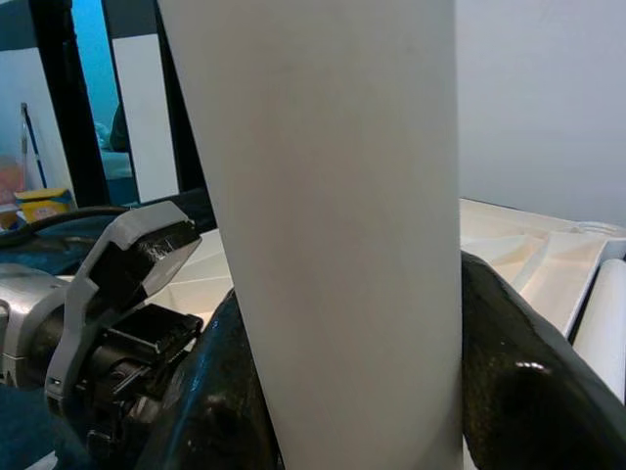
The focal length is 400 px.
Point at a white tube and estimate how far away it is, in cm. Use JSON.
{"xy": [320, 100], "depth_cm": 5.2}
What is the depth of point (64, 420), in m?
0.176
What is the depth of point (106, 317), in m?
0.167
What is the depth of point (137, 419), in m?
0.168
